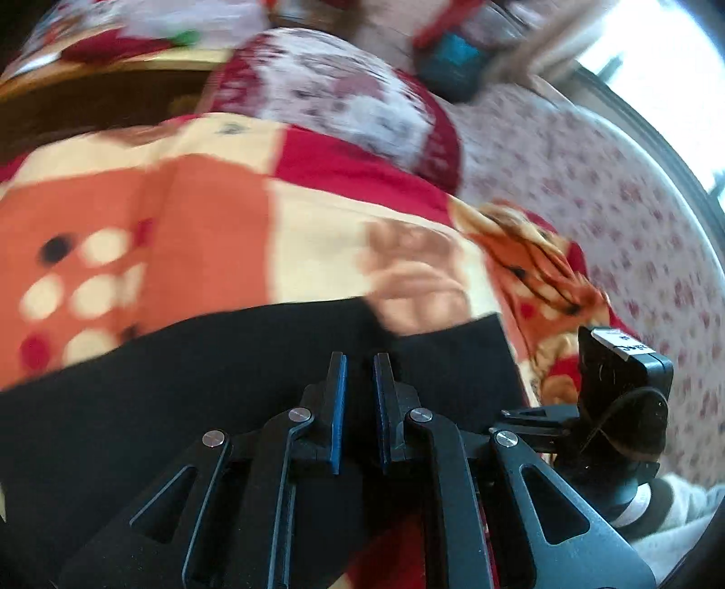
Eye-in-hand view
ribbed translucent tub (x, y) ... No ribbed translucent tub in view.
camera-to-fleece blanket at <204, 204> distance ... 18 centimetres.
